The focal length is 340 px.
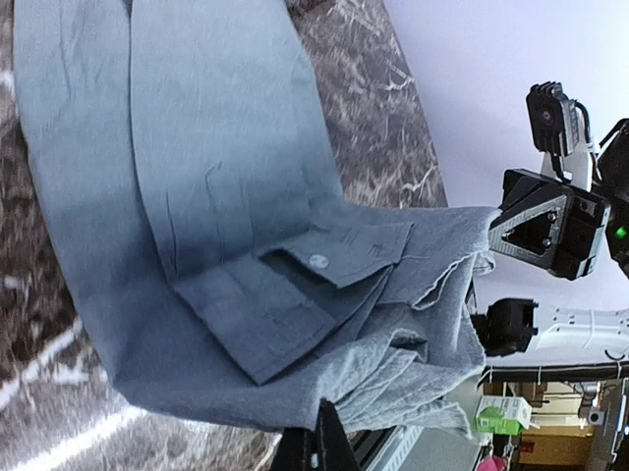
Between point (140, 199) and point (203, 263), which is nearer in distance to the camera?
point (140, 199)

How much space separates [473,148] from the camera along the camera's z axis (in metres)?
0.615

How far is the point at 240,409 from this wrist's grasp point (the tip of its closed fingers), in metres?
0.024

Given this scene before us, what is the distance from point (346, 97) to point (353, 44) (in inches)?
4.34

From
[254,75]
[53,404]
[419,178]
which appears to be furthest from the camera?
[419,178]

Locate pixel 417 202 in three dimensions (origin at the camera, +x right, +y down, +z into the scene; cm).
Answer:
(16.8, -5.2, 49.0)

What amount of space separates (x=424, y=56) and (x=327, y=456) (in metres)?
0.743

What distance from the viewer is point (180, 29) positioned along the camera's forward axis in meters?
0.198

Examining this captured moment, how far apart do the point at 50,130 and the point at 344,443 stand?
0.624 ft

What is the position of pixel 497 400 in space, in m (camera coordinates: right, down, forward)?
(0.470, 0.403, 0.668)

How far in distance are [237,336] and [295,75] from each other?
24.5 centimetres

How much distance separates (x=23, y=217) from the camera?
5.06 inches

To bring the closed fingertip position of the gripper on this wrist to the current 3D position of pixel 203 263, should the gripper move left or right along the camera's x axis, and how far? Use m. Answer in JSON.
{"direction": "left", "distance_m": 0.065}

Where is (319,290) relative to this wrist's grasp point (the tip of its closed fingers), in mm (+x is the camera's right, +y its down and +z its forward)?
(5, -23, 98)

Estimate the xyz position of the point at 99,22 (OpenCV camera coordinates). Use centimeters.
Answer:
(-12.8, -13.4, 15.2)

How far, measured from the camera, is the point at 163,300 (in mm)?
178

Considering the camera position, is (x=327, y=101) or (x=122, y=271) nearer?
(x=122, y=271)

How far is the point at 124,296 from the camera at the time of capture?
6.42 inches

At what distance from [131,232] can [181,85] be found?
0.340 ft

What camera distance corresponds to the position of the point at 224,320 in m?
0.168

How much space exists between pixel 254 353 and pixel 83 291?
9.4cm

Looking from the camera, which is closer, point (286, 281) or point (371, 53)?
point (286, 281)

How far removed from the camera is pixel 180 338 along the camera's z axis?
6.37 inches

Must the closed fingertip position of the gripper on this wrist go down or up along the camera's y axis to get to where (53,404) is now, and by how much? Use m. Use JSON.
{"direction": "down", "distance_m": 0.033}

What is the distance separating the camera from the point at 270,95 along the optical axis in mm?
263

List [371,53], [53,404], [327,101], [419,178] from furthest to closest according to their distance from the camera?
[419,178] > [371,53] > [327,101] > [53,404]

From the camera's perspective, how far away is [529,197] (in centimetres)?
21.6
